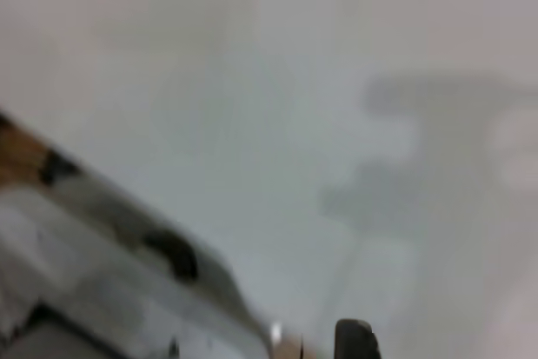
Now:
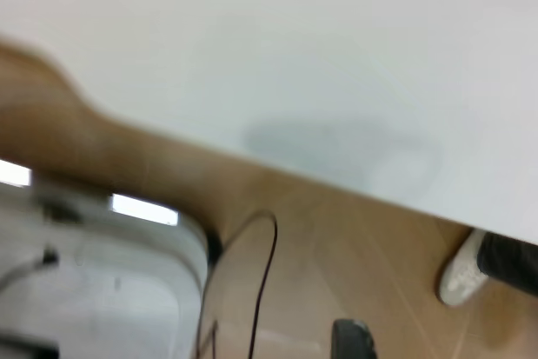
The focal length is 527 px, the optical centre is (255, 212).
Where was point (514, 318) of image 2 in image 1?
out of view
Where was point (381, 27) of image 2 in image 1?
[518, 336]
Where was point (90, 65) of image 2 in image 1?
[273, 278]
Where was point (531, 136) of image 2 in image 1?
out of view
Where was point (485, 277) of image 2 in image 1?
out of view
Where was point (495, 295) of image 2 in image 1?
out of view
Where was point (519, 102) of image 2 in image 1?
out of view
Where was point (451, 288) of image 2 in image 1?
out of view
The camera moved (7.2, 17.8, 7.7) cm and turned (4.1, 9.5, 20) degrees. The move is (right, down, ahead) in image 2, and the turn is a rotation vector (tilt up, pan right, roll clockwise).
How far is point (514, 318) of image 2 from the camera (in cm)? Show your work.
In image 1: out of view, so can't triangulate
Estimated depth ≈ 106.9 cm
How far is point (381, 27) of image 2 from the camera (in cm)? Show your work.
In image 1: (518, 336)
Lens distortion: small
Without the rotation = (518, 336) rotated by (-4.1, -9.5, -20) degrees = (451, 288)
Shift in y = 288 - 27 = 261 px
Pixels from centre = 288 - 212 = 76 px
Depth = (focal length * move down - pixels from centre * move ahead) / shift = (527 * 17.8 - 76 * 7.7) / 261 = (9380.6 - 585.2) / 261 = 8795.4 / 261 = 33.7 cm
